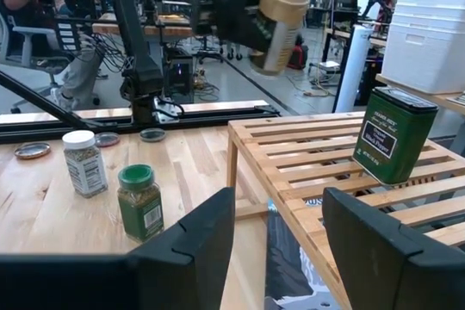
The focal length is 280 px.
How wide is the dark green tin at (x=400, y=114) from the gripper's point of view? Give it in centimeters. roughly 5.9 centimeters
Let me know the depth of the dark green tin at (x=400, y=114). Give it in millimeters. I'd say 248 millimeters.
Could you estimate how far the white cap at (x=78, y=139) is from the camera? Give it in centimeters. 43.8 centimeters.
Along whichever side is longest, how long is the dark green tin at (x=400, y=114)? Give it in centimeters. Around 8.5 centimeters, longest side.
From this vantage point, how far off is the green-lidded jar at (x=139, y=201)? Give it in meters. Estimated at 0.363 meters.
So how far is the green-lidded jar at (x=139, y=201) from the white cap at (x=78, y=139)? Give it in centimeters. About 16.9 centimeters.
